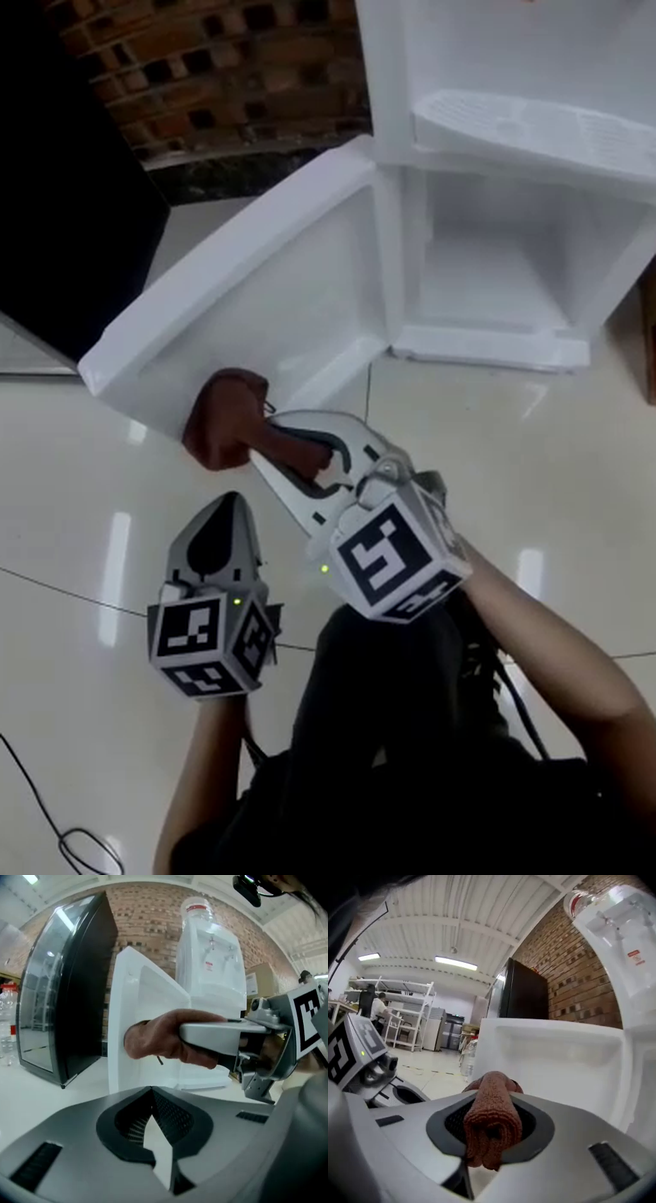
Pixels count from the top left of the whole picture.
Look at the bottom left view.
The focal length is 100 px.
the cloth at (157, 1043) → pixel (208, 1080) length (cm):
41.7
nearer item, pixel (210, 1016) vs pixel (189, 1075):
pixel (210, 1016)
3D distance between pixel (122, 1083) and pixel (173, 1030) (cm):
11.5
estimated depth of the cloth at (157, 1043) (cm):
12.9
camera range to pixel (114, 1010) (cm):
12.5
